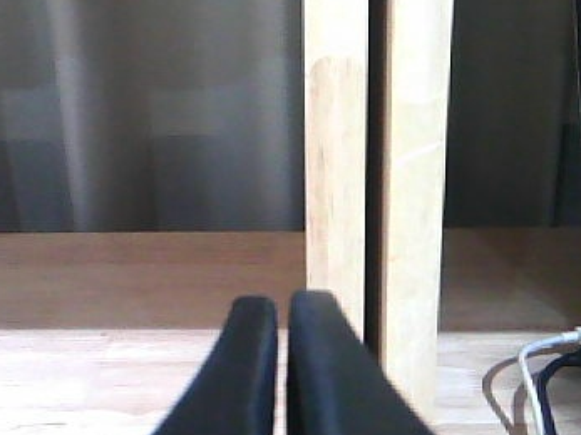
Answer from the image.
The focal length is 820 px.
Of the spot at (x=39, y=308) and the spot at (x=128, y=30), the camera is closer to the spot at (x=39, y=308).
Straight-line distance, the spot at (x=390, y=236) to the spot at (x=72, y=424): 21 centimetres.
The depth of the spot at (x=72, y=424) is 40 centimetres.
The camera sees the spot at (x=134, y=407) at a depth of 41 centimetres.
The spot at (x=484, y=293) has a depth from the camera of 50 centimetres.
